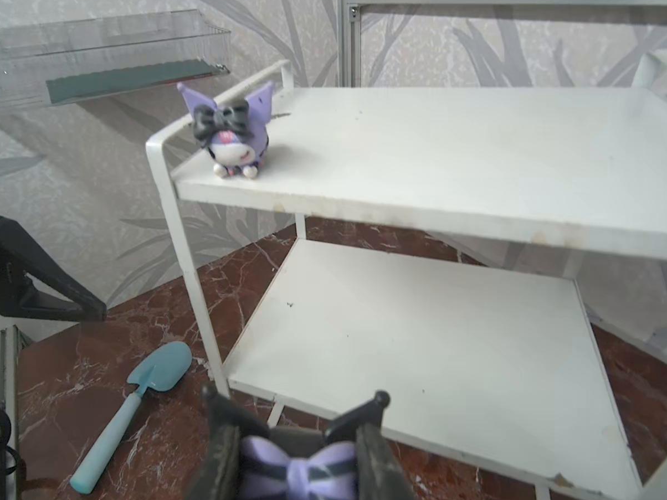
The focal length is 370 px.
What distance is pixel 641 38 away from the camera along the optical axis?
0.45 metres

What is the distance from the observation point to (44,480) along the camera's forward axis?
404mm

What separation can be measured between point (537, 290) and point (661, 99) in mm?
174

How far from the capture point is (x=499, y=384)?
30.9 centimetres

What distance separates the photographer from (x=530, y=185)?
190 mm

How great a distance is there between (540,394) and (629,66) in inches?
15.45

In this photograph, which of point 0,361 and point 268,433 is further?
point 0,361

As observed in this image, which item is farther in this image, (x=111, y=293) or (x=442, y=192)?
(x=111, y=293)

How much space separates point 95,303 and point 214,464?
0.642 feet

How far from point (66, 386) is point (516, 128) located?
604 mm

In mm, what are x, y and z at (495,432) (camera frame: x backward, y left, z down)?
(-280, -109, 117)

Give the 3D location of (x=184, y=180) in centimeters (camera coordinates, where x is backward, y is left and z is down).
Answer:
(-21.0, 8.9, -3.8)

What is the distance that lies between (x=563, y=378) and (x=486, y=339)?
0.06m

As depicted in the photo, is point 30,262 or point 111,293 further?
point 111,293

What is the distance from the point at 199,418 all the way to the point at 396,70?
0.64 m

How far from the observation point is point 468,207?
176 millimetres

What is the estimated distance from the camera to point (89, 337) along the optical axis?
0.56 metres

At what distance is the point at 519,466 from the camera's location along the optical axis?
10.34 inches

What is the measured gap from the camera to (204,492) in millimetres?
70

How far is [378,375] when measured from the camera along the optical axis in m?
0.32

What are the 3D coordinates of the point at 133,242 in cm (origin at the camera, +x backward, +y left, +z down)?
(-65.9, 37.5, -1.3)

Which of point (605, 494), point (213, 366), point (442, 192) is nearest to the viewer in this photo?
point (442, 192)

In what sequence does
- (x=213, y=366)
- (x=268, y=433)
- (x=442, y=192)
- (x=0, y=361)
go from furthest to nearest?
(x=0, y=361) > (x=213, y=366) > (x=442, y=192) > (x=268, y=433)
